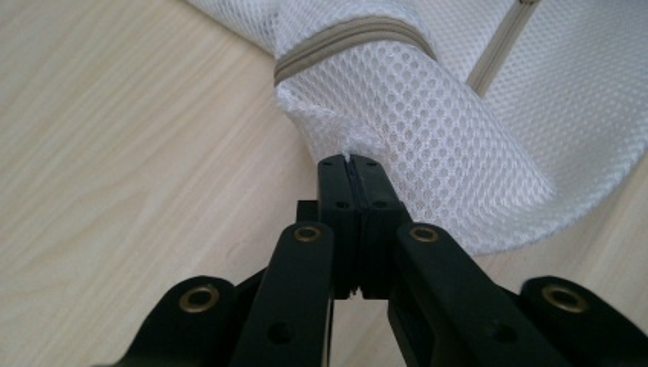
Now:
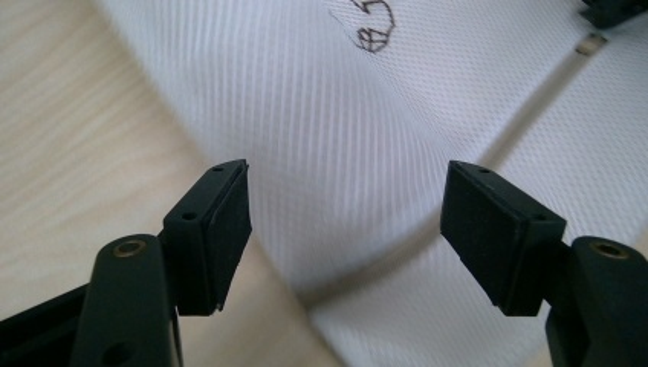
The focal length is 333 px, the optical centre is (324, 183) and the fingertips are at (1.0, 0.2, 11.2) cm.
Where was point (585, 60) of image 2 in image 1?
[531, 7]
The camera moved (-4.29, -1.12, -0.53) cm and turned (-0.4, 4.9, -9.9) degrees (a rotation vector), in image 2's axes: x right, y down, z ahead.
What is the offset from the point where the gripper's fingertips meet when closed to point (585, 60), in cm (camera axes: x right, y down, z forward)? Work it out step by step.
Same point in image 1: (531, 7)
Lens distortion: small
Corrected for the turn = (531, 7) rotated by (0.4, -4.9, 9.9) degrees = (520, 47)
Parallax in x = 520 - 585 = -65 px
Pixels from centre = 520 - 324 = 196 px
Depth = (focal length * move right - pixels from centre * move ahead) / parallax = (333 * (-4.29) - 196 * (-0.53)) / (-65) = (-1428.57 - (-103.88)) / (-65) = -1324.69 / (-65) = 20.4 cm
Right of the camera ≈ 16.2 cm
Down from the camera ≈ -7.7 cm
From the fingertips = (right, down, depth) - fingertips = (16.2, -7.7, 20.4) - (1.0, 0.2, 11.2) = (15.2, -7.9, 9.2) cm
Would the fingertips close on that exact spot? no
